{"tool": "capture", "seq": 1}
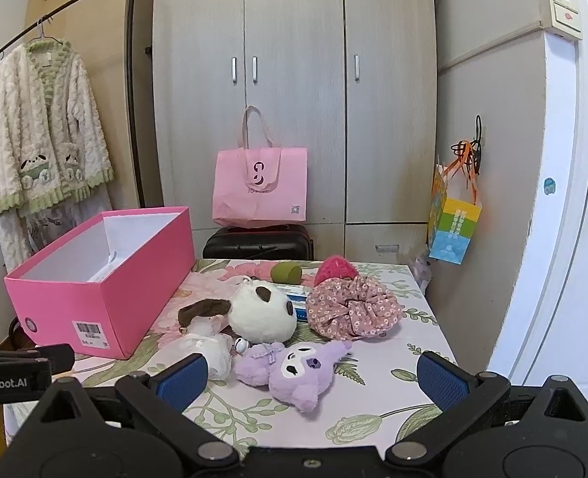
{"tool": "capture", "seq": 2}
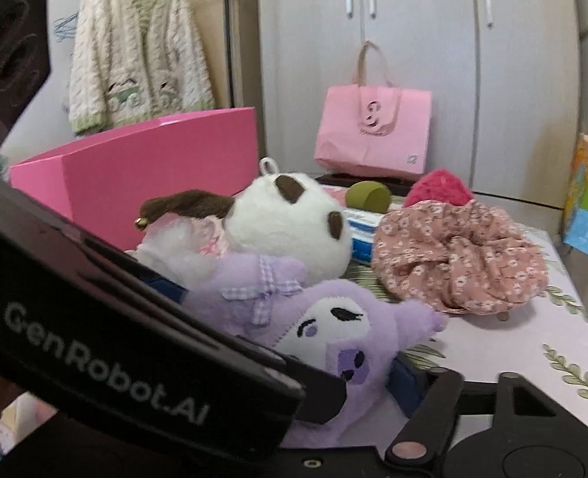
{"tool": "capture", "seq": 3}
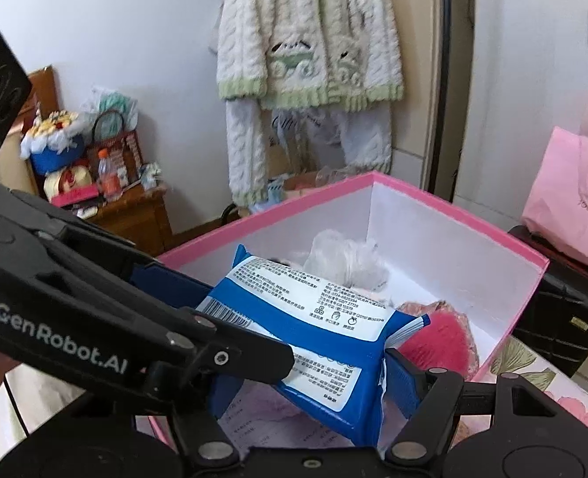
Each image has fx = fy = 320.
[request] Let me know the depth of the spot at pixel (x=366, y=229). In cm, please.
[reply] about 37.2 centimeters
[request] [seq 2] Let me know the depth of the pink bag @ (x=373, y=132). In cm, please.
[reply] about 86.0 centimeters
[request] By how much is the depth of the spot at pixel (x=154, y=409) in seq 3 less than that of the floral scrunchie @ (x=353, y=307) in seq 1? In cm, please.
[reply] 30.3 centimeters
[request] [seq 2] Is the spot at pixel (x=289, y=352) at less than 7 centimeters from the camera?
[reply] no
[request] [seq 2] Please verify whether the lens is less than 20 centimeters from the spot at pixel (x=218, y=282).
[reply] yes
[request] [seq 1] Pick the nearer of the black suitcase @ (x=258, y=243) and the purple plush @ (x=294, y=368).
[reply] the purple plush
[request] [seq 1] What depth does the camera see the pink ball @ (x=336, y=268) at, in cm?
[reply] about 43.1 centimeters
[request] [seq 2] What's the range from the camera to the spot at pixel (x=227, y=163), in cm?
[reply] about 39.6 centimeters
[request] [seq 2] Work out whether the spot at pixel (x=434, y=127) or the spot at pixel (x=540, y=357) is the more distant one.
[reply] the spot at pixel (x=434, y=127)
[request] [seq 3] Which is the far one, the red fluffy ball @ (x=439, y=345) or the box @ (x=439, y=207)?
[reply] the box
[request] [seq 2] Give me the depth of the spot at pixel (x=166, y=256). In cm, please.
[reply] about 18.1 centimeters
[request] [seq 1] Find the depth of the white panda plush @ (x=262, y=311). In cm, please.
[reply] about 34.7 centimeters
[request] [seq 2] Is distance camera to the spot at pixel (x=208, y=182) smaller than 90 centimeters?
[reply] yes
